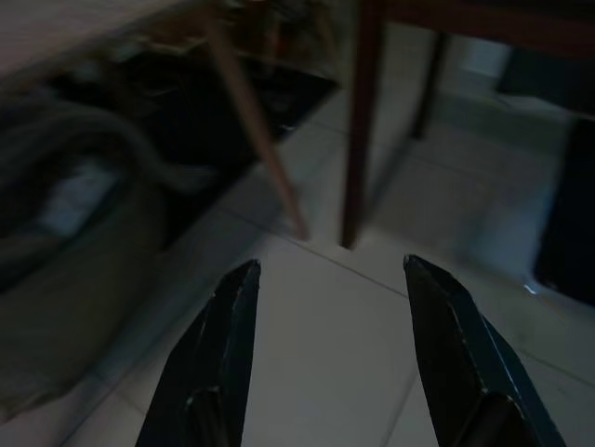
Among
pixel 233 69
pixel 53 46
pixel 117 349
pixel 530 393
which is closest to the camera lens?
pixel 530 393

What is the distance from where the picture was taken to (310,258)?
1.00 meters

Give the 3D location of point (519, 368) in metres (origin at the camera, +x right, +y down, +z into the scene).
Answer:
(0.040, 0.026, 0.068)

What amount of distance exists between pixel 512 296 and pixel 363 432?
49.1 centimetres

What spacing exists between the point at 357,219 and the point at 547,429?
888mm

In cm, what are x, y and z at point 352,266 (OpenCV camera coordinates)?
(13.9, 11.2, 97.4)

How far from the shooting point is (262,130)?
0.78 m

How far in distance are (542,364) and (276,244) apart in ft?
2.22

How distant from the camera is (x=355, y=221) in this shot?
94.2 cm

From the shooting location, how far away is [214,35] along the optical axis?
61.7 cm

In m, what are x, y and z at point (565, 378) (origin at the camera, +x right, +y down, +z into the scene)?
(0.560, 0.325, 0.782)

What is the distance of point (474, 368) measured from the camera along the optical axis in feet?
0.22

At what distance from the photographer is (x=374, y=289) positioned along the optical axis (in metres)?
0.93

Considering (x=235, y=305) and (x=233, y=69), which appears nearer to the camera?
(x=235, y=305)

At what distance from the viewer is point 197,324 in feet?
0.26

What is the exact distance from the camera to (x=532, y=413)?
0.199 feet

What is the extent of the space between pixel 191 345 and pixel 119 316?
0.85 m

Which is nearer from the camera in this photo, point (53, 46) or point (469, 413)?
point (469, 413)

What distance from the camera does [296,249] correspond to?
40.16 inches

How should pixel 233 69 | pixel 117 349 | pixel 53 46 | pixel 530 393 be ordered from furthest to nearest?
pixel 117 349 → pixel 233 69 → pixel 53 46 → pixel 530 393

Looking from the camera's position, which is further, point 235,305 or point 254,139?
point 254,139

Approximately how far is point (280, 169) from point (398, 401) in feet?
1.79
